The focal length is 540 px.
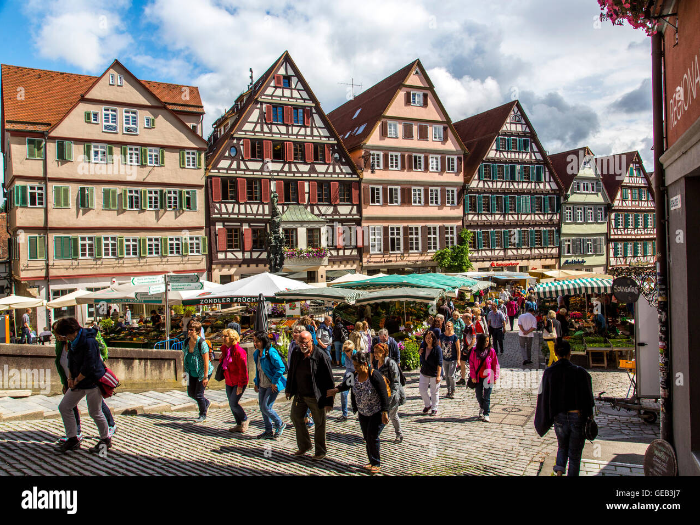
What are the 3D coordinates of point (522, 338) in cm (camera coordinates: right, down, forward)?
(459, 202, 1438)

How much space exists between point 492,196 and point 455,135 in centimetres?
554

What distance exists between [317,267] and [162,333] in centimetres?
1658

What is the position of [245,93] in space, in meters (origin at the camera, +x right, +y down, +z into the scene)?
(-7.34, -11.88, 38.07)

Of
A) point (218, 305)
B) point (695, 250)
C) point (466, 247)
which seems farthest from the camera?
point (466, 247)

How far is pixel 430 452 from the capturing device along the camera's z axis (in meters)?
7.12

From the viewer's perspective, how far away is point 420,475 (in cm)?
623

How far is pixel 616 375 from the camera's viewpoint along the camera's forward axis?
1276 cm

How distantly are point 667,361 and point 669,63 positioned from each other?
3.29m

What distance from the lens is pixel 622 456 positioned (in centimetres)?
669

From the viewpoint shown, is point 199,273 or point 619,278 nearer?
point 619,278

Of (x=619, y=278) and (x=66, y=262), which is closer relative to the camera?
(x=619, y=278)

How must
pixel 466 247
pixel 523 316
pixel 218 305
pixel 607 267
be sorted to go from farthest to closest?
pixel 607 267
pixel 466 247
pixel 218 305
pixel 523 316

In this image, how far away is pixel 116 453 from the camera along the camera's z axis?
252 inches

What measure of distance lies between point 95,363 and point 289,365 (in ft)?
7.66

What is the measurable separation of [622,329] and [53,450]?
15.1 m

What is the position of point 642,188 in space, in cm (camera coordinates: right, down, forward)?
(2592, -661, 4796)

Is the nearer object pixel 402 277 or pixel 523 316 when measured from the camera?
pixel 523 316

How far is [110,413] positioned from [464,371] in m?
8.06

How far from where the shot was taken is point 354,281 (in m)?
19.4

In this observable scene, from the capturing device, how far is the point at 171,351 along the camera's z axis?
1181cm

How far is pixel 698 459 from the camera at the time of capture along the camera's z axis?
5.06 m

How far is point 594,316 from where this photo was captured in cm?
1755
